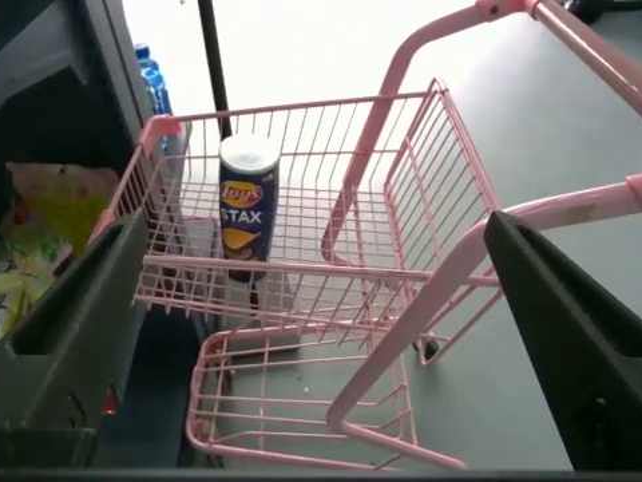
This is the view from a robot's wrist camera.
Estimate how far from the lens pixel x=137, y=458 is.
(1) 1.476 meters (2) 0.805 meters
(2) 0.805 meters

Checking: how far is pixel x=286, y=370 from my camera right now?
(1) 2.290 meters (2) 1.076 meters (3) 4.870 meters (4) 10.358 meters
(2) 1.076 meters

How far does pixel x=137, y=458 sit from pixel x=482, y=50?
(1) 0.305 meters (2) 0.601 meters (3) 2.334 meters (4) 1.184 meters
(3) 2.334 meters

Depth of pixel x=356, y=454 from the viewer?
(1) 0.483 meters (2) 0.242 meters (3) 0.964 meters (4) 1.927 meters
(3) 0.964 meters

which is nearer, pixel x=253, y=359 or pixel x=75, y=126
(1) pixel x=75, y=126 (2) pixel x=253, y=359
(1) pixel x=75, y=126

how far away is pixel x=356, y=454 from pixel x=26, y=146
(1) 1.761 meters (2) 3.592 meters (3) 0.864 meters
(3) 0.864 meters

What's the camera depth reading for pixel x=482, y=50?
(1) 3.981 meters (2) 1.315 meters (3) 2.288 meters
(3) 2.288 meters

